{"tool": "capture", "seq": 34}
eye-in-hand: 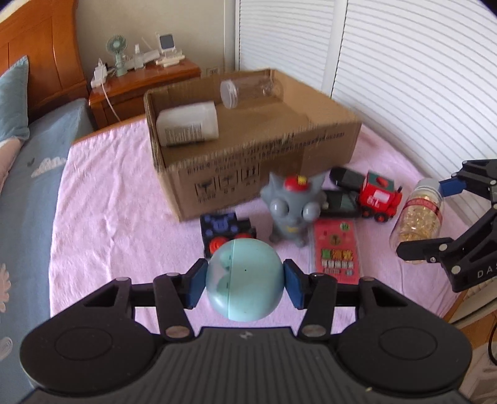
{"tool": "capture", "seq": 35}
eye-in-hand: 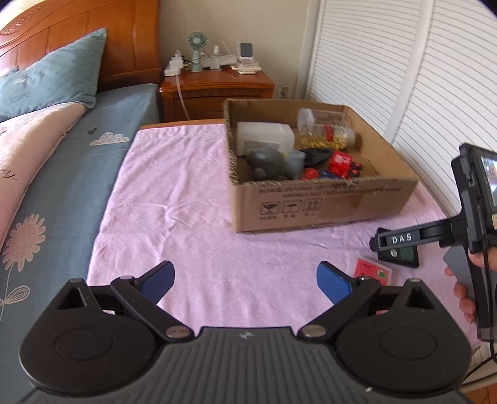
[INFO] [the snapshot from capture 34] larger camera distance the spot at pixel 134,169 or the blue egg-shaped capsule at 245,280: the spot at pixel 134,169
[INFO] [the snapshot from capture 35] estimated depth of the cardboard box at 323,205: 25.1 centimetres
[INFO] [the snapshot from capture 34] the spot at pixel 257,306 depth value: 12.5 centimetres
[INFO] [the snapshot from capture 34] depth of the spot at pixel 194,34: 98.5 centimetres
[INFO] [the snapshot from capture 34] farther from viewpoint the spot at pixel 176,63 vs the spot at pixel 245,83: the spot at pixel 176,63
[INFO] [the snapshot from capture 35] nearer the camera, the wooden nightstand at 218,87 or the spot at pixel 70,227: the spot at pixel 70,227
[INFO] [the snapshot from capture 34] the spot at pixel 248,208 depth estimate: 26.0 centimetres
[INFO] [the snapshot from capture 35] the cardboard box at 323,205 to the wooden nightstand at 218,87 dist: 78.1 centimetres
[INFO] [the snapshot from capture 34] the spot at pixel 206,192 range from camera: 22.6 centimetres
